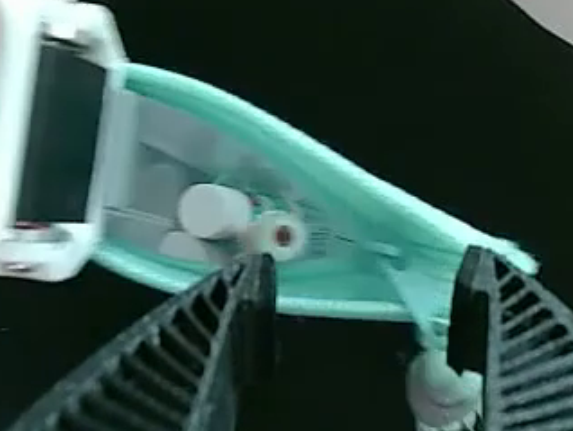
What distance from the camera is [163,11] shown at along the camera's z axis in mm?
455

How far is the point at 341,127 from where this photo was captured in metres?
0.42

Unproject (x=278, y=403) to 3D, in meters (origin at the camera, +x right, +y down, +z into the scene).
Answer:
(-0.003, 0.077, 0.345)

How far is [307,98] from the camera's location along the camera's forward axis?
1.396 ft

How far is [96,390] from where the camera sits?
0.10 meters

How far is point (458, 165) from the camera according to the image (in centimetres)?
40.6

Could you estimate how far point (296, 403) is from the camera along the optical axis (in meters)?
0.34

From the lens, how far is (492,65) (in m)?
0.44

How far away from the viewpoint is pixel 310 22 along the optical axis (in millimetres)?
453

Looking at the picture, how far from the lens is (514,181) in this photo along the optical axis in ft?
1.32

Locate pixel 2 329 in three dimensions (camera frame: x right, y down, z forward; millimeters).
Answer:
(-119, 47, 357)

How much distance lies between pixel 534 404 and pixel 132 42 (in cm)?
38.2

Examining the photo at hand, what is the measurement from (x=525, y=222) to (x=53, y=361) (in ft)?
0.73

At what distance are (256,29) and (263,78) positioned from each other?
0.04 m

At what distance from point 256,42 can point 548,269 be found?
0.645ft

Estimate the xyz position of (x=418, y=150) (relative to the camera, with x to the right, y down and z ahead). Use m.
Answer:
(0.068, -0.033, 0.410)
